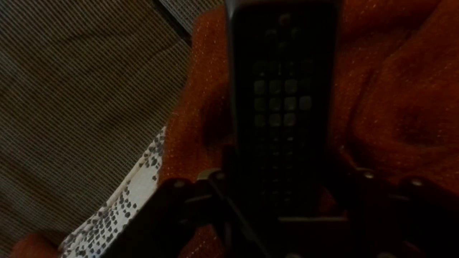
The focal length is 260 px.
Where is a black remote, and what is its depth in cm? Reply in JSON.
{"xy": [281, 30], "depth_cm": 10.6}
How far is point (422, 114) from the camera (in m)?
0.192
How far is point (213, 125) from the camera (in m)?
0.199
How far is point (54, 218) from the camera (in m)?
0.396
